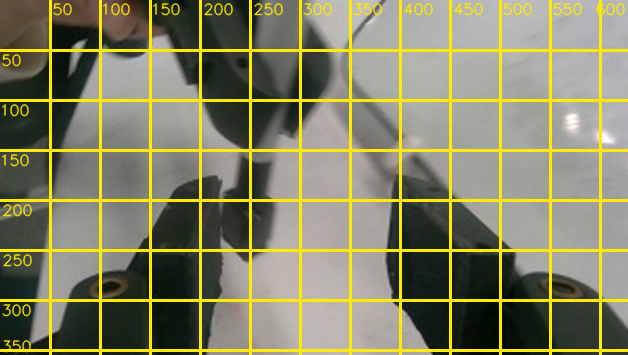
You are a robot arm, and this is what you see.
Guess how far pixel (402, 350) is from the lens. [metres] 0.204 m
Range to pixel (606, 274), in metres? 0.173 m
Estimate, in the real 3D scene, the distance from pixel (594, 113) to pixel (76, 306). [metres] 0.208 m
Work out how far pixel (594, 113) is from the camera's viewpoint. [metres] 0.198 m
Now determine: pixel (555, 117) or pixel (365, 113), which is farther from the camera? pixel (365, 113)
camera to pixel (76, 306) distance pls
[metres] 0.062 m
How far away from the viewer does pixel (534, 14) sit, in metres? 0.234 m
